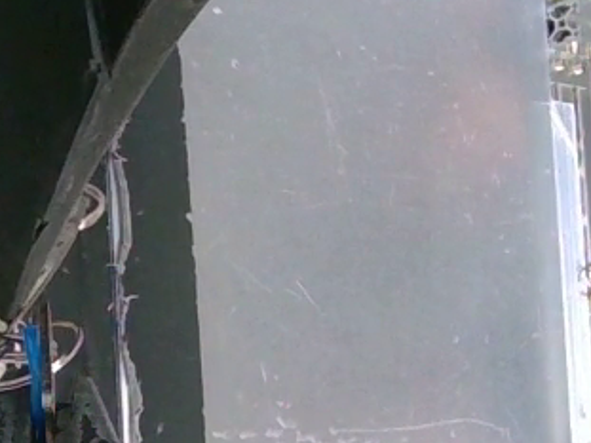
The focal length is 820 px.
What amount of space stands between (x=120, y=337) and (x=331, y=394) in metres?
0.167

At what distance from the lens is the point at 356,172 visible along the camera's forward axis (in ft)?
1.926

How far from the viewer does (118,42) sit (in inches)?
4.36

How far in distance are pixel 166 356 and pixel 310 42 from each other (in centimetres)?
23.7

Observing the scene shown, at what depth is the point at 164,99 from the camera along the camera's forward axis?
0.477 m

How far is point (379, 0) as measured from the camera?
0.623 metres

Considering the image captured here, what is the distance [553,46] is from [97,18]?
2.344ft

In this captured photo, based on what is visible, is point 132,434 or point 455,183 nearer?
point 132,434

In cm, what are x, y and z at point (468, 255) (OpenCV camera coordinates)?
(12.4, 2.7, 66.4)

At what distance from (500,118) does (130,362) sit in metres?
0.396

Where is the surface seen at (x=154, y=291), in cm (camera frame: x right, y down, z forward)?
(-7.9, 3.9, 45.8)

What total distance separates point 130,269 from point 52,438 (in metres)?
0.351

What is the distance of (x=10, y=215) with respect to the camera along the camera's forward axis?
13.6 cm

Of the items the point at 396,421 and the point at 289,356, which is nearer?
the point at 289,356

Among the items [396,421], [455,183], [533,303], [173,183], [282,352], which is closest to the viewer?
[173,183]

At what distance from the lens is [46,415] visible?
11.0 cm

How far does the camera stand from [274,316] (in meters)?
0.520

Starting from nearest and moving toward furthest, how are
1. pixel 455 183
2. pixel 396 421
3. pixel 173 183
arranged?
pixel 173 183, pixel 396 421, pixel 455 183

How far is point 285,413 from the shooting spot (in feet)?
1.700

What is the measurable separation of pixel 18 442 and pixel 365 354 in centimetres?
48.7

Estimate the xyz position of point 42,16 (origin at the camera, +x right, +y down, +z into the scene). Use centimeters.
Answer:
(-3.6, -3.0, 11.6)

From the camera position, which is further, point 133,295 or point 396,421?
point 396,421

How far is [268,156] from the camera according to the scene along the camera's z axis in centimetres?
53.2
